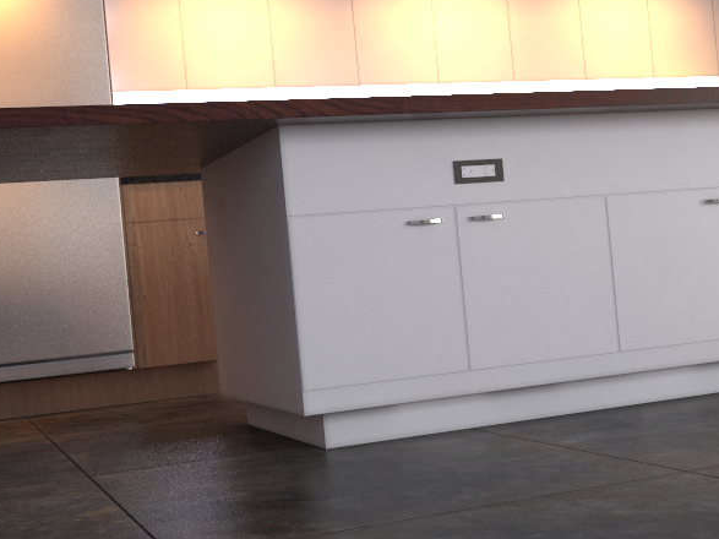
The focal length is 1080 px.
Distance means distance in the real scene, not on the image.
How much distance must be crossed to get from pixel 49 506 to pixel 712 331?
6.97 feet

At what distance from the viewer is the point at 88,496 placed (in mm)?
2602

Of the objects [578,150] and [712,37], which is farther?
[712,37]

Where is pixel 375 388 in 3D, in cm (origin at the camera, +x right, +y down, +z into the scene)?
(4, 34, 306)

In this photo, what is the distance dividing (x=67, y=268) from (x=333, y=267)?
211 centimetres

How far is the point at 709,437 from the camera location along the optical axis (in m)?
2.72

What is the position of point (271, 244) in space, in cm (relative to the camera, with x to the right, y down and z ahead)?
(-26, -7, 313)

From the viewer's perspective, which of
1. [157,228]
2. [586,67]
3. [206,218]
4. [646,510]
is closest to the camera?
[646,510]

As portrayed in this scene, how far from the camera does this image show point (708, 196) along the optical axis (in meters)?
3.52

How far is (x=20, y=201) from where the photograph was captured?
4.68 meters

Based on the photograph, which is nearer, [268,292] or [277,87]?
[268,292]

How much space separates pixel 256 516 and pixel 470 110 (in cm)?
139

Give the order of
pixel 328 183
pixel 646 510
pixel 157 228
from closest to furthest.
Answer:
pixel 646 510 < pixel 328 183 < pixel 157 228

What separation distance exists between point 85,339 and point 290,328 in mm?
2022

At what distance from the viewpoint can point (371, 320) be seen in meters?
3.06

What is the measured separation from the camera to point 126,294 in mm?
4863

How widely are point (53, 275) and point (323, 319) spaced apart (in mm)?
2118

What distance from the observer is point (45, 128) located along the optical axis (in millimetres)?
2650

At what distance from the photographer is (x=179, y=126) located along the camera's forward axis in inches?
112

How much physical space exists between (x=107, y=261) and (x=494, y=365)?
2.25m

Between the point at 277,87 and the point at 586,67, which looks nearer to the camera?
the point at 277,87

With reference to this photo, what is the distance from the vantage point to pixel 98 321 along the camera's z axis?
15.7 ft

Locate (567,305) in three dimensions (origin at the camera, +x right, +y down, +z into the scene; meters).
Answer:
(0.63, 0.11, 3.31)
